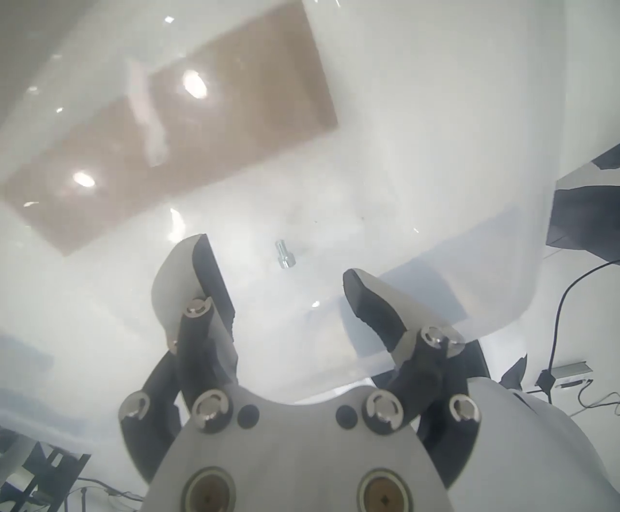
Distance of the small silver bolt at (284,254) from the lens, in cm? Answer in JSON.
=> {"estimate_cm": 18.3}
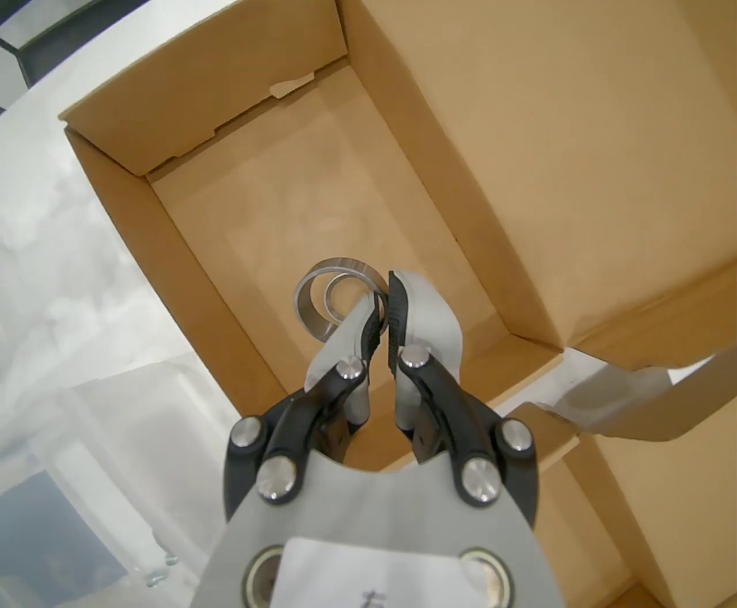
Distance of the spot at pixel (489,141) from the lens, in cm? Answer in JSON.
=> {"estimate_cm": 17.6}
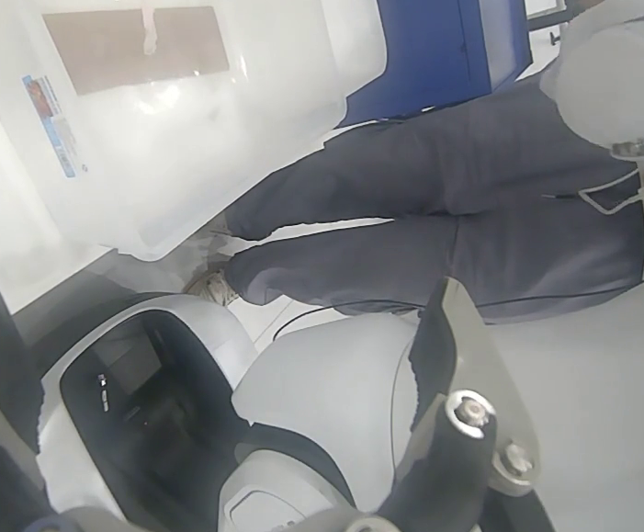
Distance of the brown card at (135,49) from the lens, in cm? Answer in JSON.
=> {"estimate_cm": 34.2}
